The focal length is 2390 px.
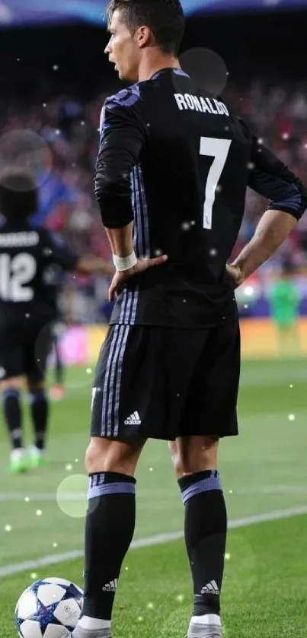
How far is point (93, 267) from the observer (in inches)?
619

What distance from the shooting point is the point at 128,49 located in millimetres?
7098

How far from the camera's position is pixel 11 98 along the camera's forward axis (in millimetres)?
62969

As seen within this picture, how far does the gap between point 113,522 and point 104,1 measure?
41.3m

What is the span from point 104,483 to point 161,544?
4.43 m

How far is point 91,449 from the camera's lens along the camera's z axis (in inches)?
275

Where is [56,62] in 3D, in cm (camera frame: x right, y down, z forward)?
(-252, -670, 6228)

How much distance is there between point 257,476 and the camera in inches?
615

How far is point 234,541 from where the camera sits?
11187 mm

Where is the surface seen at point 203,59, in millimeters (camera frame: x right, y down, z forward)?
(1358, -7126, 65500)

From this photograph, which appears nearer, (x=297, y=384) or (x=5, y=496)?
(x=5, y=496)

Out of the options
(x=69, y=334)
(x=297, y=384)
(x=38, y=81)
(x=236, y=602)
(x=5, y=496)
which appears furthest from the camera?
(x=38, y=81)

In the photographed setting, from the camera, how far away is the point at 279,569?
9930mm

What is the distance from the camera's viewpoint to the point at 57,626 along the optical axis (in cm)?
745

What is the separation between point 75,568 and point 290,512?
9.03 feet

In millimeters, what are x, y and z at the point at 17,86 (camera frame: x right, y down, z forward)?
(-3562, -6123, 62719)

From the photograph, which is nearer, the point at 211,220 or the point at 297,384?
the point at 211,220

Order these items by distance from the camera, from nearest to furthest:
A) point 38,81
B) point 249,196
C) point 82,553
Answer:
point 82,553 → point 249,196 → point 38,81

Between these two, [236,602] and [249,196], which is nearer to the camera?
[236,602]

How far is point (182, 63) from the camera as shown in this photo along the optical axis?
6700 centimetres

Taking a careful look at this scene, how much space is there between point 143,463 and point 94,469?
411 inches

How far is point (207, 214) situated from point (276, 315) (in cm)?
3547

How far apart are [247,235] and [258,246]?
4113 centimetres
